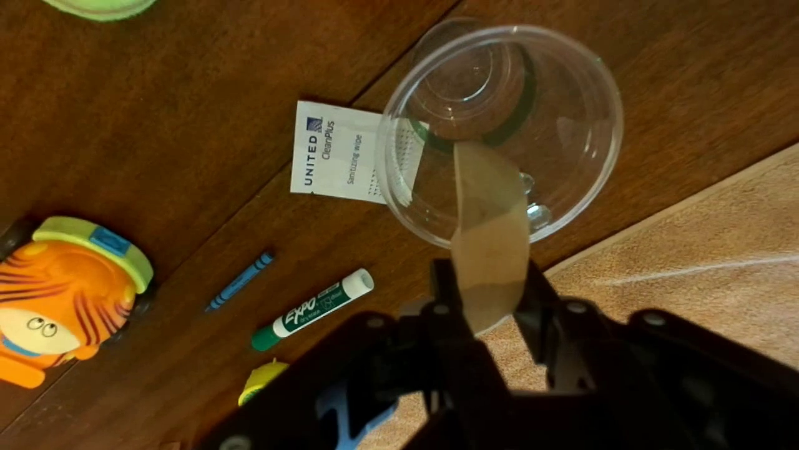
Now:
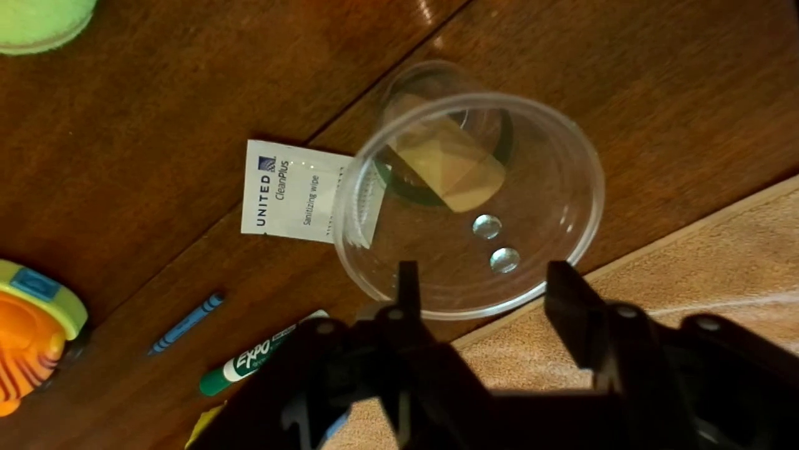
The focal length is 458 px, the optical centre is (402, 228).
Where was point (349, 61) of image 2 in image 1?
[390, 23]
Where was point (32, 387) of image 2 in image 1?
[109, 334]
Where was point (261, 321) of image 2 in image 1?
[308, 279]
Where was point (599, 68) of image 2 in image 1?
[629, 21]
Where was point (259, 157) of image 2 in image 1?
[307, 118]
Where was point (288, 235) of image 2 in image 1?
[333, 194]
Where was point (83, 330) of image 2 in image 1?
[150, 286]
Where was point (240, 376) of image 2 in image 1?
[288, 332]
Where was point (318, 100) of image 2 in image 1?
[361, 61]
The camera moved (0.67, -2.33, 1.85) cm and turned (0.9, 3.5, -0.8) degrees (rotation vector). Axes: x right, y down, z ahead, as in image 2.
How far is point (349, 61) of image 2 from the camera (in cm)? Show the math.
Match in image 1: (390, 23)
Lens distortion: small
Corrected for the turn = (390, 23) rotated by (-0.9, -3.5, 0.8) degrees = (365, 31)
Parallax in y = 31 - 61 = -30 px
Pixels from centre = 31 - 228 = -197 px
Depth = (focal length × move down - pixels from centre × move ahead) / parallax = (458 × (-2.33) - (-197) × 1.85) / (-30) = (-1067.14 - (-364.45)) / (-30) = -702.69 / (-30) = 23.4 cm
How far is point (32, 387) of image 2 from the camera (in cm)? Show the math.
Match in image 1: (109, 334)
Lens distortion: small
Corrected for the turn = (109, 334) rotated by (-0.9, -3.5, 0.8) degrees = (65, 342)
Parallax in y = 342 - 387 = -45 px
Pixels from centre = 342 - 228 = 114 px
Depth = (focal length × move down - pixels from centre × move ahead) / parallax = (458 × (-2.33) - 114 × 1.85) / (-45) = (-1067.14 - 210.9) / (-45) = -1278.04 / (-45) = 28.4 cm
